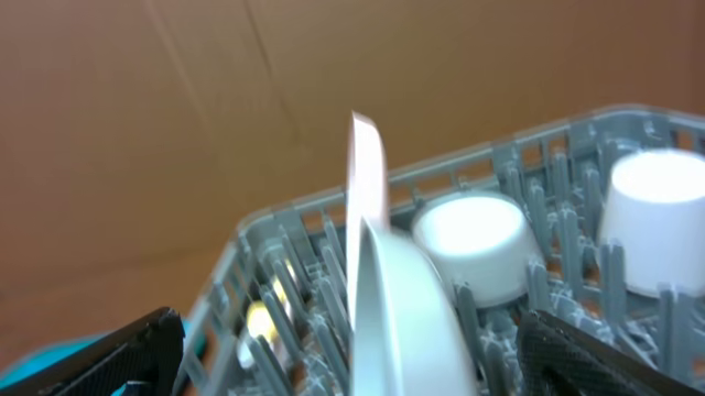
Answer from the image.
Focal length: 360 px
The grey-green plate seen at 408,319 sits 8.8 cm from the camera.
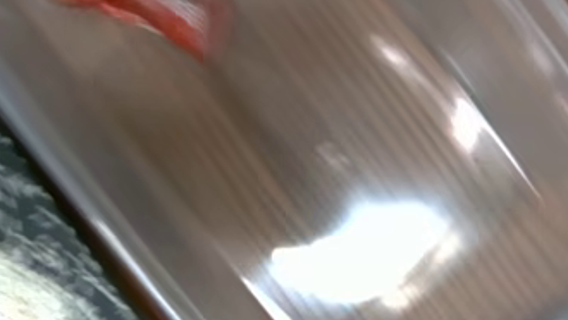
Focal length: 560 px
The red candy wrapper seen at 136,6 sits 30.1 cm from the camera.
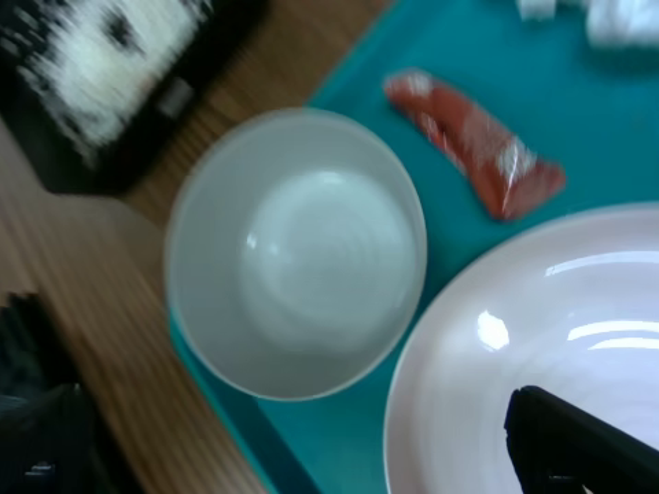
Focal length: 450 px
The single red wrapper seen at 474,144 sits 19.8 cm from the camera.
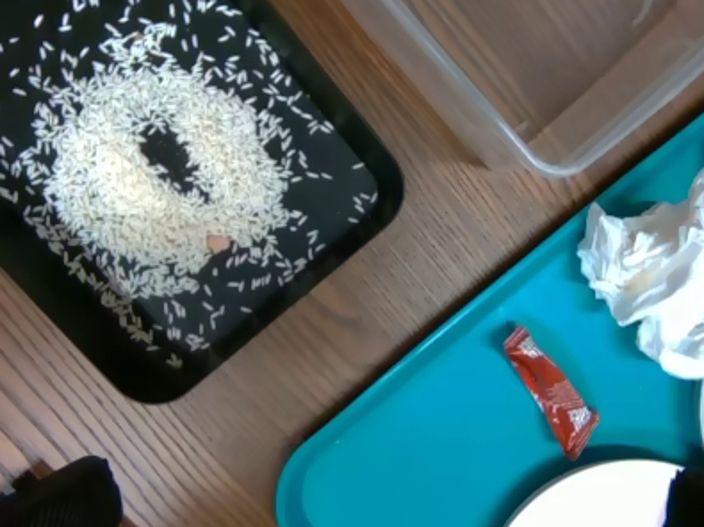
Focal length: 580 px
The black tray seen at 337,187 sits 33.8 cm from the camera.
